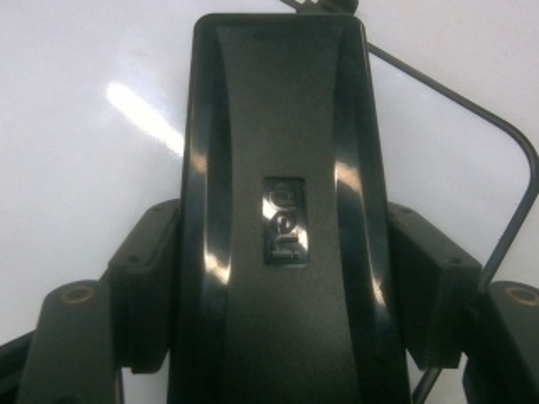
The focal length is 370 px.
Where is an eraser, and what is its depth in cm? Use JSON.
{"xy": [280, 169], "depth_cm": 7.9}
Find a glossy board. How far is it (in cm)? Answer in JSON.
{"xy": [41, 152], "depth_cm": 12.6}
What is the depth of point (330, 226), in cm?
7.6
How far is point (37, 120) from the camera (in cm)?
13.0
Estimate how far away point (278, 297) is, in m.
0.073
